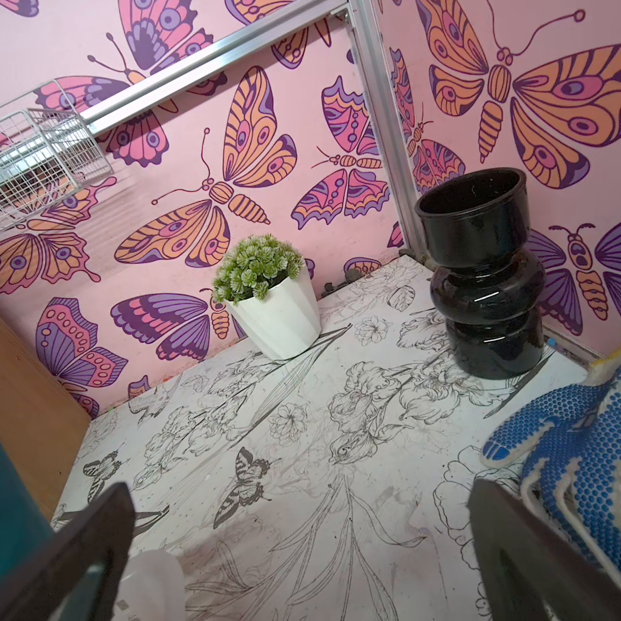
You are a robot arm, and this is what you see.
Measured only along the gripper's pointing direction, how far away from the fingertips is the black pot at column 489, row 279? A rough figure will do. 0.24 meters.
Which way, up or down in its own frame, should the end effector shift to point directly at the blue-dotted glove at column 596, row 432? Down.
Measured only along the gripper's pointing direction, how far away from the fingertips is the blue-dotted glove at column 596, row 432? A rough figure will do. 0.12 meters.
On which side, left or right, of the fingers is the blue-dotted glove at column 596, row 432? Right.
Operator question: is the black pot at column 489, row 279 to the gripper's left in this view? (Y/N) N.
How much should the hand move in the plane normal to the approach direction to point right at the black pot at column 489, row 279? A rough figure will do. Right by 0.17 meters, down by 0.04 meters.
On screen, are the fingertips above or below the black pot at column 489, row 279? Below.
